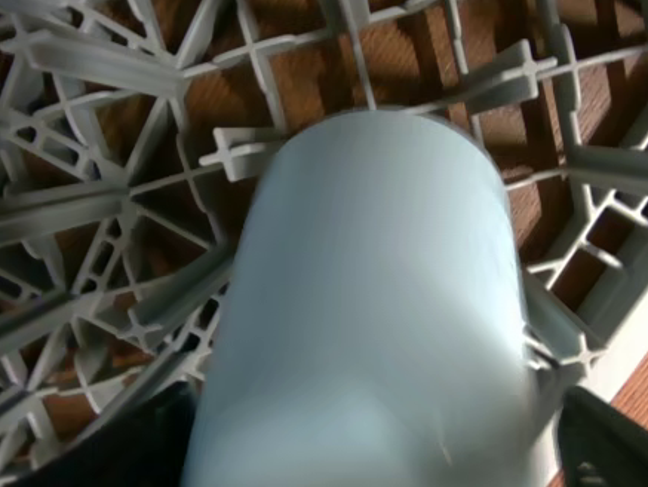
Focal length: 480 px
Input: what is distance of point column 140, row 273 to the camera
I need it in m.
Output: Looks like 0.214 metres.
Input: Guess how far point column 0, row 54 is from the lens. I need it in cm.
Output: Close to 20.4 centimetres.
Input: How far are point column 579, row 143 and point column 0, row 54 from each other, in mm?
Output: Estimated: 233 millimetres.
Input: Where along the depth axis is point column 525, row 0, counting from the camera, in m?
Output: Maybe 0.181 metres.
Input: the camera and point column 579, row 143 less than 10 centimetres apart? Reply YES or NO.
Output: NO
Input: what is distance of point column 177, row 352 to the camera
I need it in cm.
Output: Somewhere near 22.1 centimetres.
